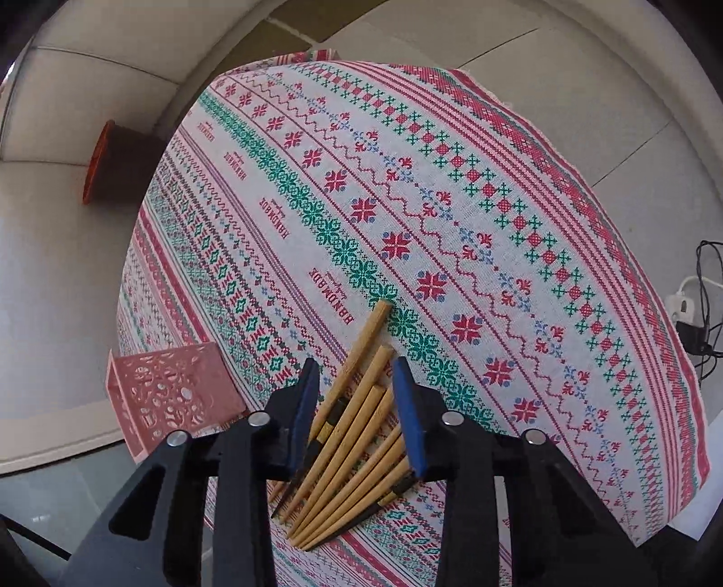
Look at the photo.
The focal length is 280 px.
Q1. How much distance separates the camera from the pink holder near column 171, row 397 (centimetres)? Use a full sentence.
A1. The pink holder near column 171, row 397 appears at a camera distance of 16.4 cm.

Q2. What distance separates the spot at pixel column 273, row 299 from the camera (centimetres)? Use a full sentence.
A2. The distance between the lens and the spot at pixel column 273, row 299 is 19.1 cm.

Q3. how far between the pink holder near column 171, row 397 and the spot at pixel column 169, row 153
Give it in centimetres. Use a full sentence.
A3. distance from the pink holder near column 171, row 397 to the spot at pixel column 169, row 153 is roughly 26.6 cm

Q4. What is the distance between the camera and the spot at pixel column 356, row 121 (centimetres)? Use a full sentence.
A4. Looking through the camera, the spot at pixel column 356, row 121 is about 15.5 cm away.

